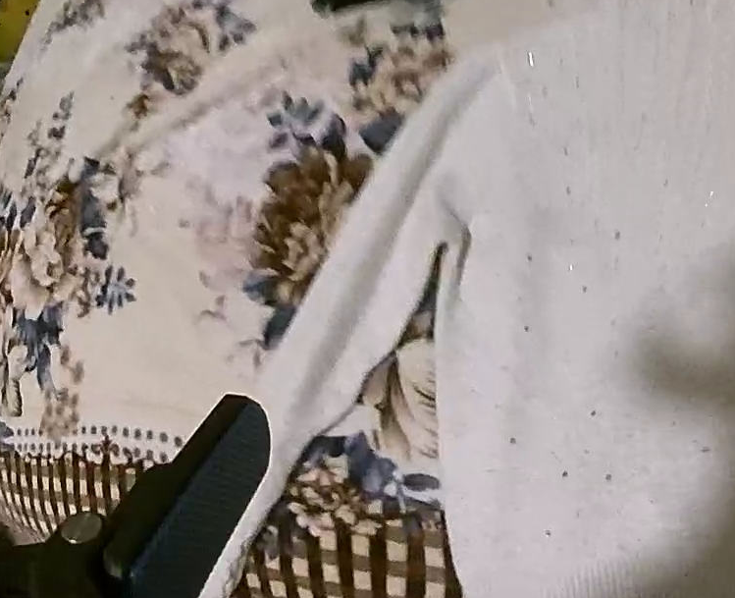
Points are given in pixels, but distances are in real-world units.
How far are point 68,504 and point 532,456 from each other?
0.564 meters

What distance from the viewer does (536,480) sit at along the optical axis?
43.2 cm

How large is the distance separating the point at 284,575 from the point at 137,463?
0.702 ft

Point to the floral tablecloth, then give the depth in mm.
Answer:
[135,106], 761 mm

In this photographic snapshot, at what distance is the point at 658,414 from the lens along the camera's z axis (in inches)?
15.84

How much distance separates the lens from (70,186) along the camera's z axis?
2.619ft

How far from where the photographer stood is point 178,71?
73.8 cm

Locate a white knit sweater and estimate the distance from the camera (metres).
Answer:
[685,244], 0.416 metres

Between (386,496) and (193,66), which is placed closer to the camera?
(386,496)

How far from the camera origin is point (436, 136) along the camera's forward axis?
53.4 cm

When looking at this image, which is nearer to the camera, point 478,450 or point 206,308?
point 478,450

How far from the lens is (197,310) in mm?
631

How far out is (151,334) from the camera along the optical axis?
25.79 inches

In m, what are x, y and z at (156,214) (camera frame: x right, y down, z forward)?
(-0.258, -0.093, 0.692)

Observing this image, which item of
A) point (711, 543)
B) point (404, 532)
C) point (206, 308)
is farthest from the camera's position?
point (206, 308)

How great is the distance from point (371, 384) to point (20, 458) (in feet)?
1.840

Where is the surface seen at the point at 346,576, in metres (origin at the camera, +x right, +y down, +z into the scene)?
(-0.028, 0.241, 0.488)

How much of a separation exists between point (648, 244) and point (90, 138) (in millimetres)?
755

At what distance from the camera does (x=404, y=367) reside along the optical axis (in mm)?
505
